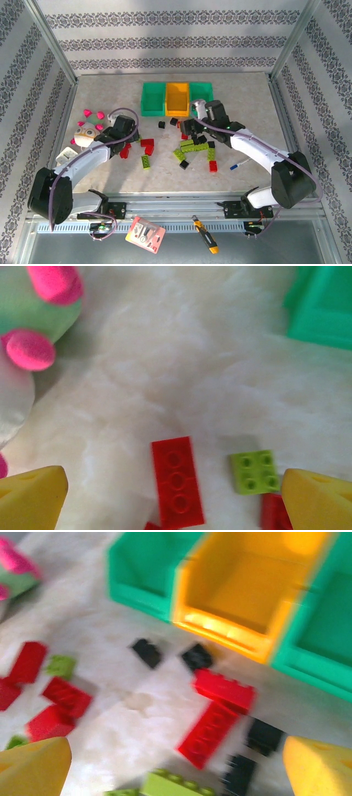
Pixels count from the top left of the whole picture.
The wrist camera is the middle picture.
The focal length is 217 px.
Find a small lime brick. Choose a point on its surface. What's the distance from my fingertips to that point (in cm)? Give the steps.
Where the fingertips would meet: pixel (174, 478), depth ≈ 9.4 cm
Small lime brick: pixel (253, 472), depth ≈ 16.5 cm
Forward = object depth − fingertip depth = 16.5 − 9.4 = 7.1 cm
Right of the fingertips ≈ 6.1 cm
Down from the fingertips ≈ 2.1 cm
Total distance = √(forward² + right² + down²) = √(7.1² + 6.1² + 2.1²) = 9.6 cm
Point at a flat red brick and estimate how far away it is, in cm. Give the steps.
Position in the image: (177, 480)
Edges: (156, 487), (196, 479)
Span in pixels = √((196 − 156)² + (487 − 479)²) = 41 px
Real span ≈ 3.1 cm
Distance from the camera = focal length × real span ÷ span in pixels = 217 × 3.1 ÷ 41 = 16.4 cm
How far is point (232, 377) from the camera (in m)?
0.209
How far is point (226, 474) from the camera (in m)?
0.185
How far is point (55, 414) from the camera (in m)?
0.200
